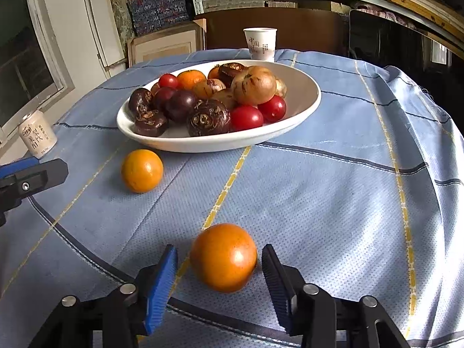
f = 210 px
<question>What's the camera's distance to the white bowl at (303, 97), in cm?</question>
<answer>22.2 cm</answer>
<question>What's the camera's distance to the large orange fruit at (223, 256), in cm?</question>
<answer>9.9 cm</answer>
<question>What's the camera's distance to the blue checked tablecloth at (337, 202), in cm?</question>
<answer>14.7 cm</answer>
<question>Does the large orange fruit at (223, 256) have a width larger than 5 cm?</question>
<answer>no</answer>
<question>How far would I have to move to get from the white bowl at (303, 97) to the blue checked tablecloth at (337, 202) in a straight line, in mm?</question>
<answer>148 mm</answer>
